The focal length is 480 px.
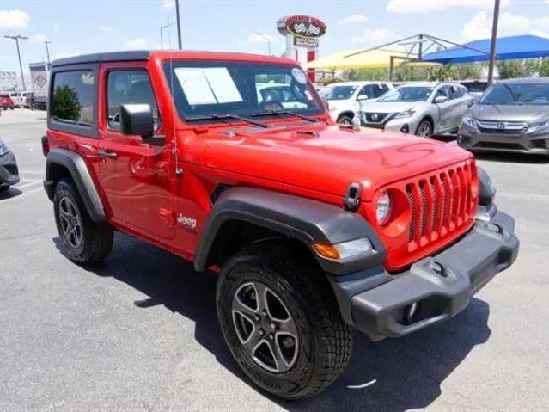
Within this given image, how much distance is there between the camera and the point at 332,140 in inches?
118

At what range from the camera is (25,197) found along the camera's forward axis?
7693 mm

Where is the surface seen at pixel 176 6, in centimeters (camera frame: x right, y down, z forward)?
(-426, -868, 2106)

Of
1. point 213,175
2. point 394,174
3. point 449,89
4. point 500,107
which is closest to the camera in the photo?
point 394,174

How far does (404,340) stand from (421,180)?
1.27m

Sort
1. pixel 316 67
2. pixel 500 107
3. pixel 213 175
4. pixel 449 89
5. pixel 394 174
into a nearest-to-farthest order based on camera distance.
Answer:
pixel 394 174
pixel 213 175
pixel 500 107
pixel 449 89
pixel 316 67

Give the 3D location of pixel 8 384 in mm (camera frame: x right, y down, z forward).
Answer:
(-1551, 1041, 2815)

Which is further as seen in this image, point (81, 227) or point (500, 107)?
point (500, 107)

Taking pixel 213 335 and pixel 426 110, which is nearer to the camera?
pixel 213 335

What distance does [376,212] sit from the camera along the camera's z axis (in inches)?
91.0

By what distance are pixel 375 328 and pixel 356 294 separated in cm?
16

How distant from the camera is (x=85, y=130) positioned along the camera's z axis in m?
4.03

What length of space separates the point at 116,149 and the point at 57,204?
4.56 ft

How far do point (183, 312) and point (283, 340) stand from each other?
1.31m

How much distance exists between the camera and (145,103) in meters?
3.37

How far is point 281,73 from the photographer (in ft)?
13.0

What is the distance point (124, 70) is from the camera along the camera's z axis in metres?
3.58

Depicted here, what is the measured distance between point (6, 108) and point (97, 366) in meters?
48.2

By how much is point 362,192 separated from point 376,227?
19 cm

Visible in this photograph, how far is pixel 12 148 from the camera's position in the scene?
1409 centimetres

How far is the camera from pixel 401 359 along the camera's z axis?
3.05m

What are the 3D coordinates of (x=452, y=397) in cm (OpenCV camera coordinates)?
(98, 105, 266)

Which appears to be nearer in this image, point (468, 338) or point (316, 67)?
point (468, 338)
